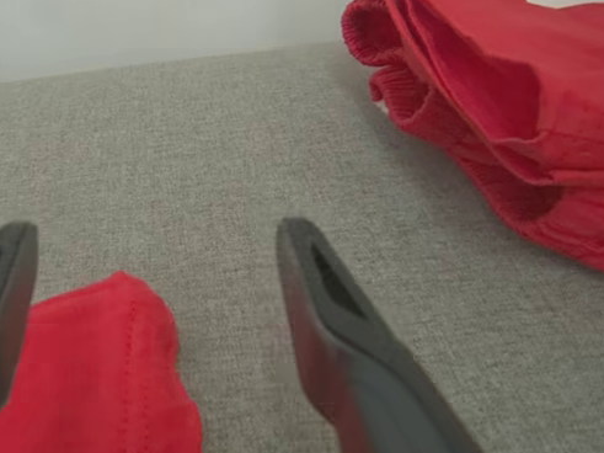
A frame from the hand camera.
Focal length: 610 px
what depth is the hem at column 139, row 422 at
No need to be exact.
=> around 13 cm
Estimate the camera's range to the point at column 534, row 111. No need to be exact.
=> around 16 cm
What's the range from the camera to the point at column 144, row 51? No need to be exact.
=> around 43 cm
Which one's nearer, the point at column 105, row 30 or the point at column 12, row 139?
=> the point at column 12, row 139
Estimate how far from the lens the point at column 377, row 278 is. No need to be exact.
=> around 18 cm
